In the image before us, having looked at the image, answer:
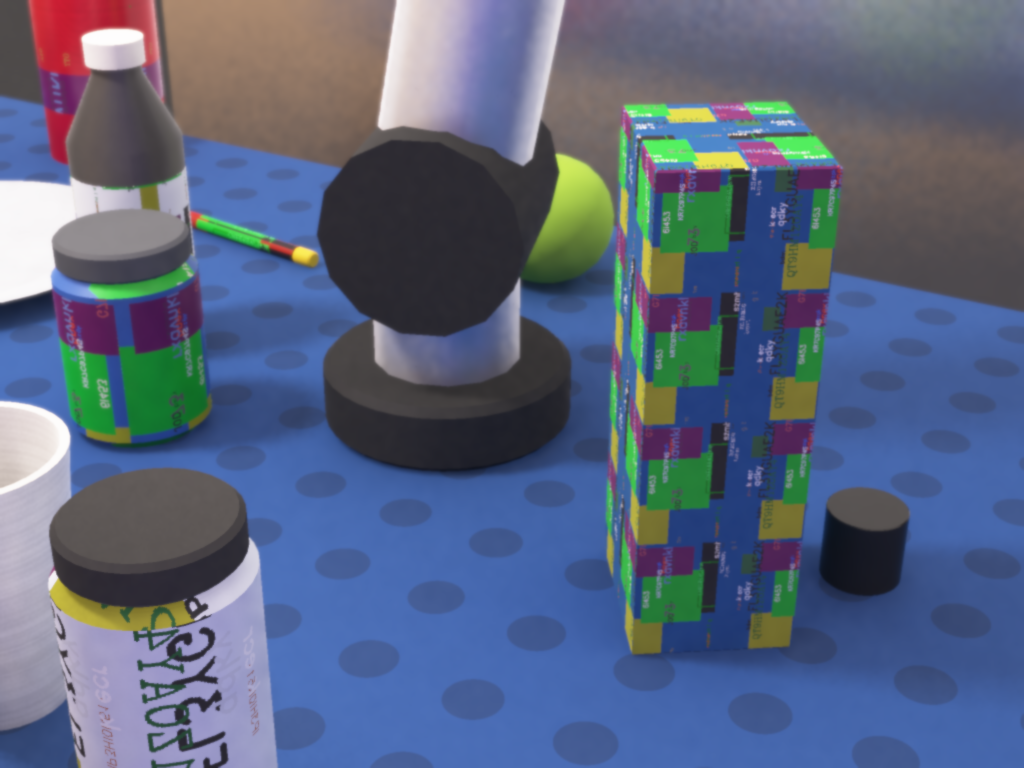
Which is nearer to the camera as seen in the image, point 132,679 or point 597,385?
point 132,679

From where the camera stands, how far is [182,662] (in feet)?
1.438

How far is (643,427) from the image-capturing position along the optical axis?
21.58 inches

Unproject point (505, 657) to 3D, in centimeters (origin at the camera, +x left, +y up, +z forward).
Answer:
(0.3, -10.8, 59.4)

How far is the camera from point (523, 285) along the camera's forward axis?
0.923m

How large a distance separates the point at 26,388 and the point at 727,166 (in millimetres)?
447

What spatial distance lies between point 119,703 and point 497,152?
12.81 inches

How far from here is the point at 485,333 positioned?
720 mm

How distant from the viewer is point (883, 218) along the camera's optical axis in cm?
122.4

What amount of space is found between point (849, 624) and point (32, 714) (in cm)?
32.2

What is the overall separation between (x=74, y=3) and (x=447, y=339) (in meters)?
0.507

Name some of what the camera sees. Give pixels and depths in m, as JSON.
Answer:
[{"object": "jar", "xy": [131, 327], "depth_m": 0.707}, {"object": "pen", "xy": [254, 240], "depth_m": 0.966}]

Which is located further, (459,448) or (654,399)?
(459,448)

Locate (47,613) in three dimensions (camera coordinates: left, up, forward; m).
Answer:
(0.168, -0.083, 0.542)

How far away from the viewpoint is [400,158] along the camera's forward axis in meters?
0.660

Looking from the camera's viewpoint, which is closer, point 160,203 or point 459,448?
point 459,448

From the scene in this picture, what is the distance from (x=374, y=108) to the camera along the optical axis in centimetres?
144.7

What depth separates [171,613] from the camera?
0.433m
